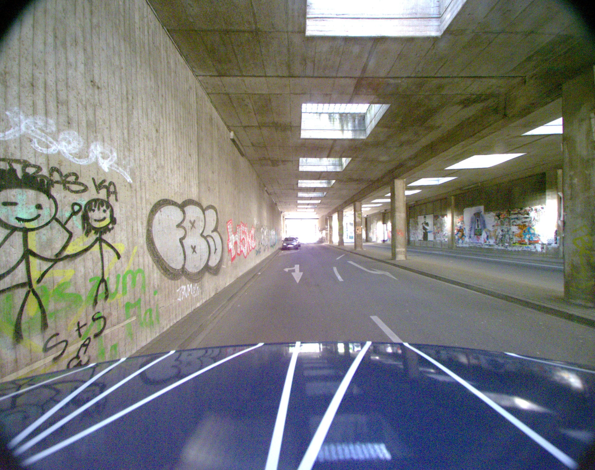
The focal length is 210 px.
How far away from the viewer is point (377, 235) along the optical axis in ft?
114

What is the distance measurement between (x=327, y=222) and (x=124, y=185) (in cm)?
3345

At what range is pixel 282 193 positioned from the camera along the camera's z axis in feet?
54.8

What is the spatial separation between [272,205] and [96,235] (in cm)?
1705

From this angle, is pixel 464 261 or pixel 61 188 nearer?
pixel 61 188

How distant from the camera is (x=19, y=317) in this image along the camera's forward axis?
1602 millimetres

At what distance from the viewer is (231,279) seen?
6767 millimetres

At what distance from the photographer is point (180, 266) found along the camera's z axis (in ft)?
12.3

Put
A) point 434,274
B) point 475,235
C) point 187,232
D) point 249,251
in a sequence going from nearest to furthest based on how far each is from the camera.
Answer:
point 187,232
point 434,274
point 249,251
point 475,235

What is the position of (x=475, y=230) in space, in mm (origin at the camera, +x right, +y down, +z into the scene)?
(13218, -497, 15574)

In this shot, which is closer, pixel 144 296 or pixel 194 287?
pixel 144 296

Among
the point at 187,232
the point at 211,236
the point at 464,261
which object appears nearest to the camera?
the point at 187,232

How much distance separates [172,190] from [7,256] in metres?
2.33

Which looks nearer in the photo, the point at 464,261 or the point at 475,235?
the point at 464,261

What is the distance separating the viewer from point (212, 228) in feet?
17.2

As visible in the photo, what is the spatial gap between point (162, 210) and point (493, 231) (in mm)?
18849

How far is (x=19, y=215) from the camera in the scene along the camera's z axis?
1.62m

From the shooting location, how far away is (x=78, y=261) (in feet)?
6.70

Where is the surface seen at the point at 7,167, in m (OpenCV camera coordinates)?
(-2.18, -0.52, 1.56)

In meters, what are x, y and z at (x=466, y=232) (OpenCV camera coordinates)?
(13.21, -0.38, 16.46)

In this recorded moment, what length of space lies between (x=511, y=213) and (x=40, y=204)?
19.0 metres

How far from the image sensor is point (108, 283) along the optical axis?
2362 mm

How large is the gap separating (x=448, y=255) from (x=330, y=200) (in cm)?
1011
